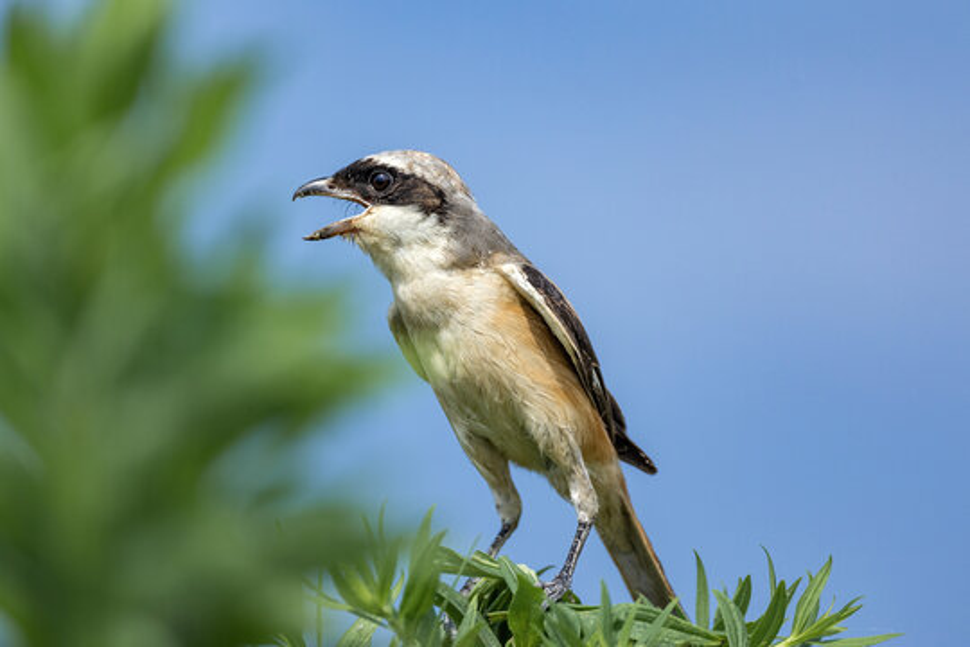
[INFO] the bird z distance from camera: 513 mm
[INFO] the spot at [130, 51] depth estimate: 249 mm
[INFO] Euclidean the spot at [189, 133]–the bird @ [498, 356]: 270 mm
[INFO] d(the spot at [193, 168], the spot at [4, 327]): 36 mm
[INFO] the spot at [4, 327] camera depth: 247 mm
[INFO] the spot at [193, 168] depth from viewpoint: 249 mm
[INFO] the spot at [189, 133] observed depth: 250 mm
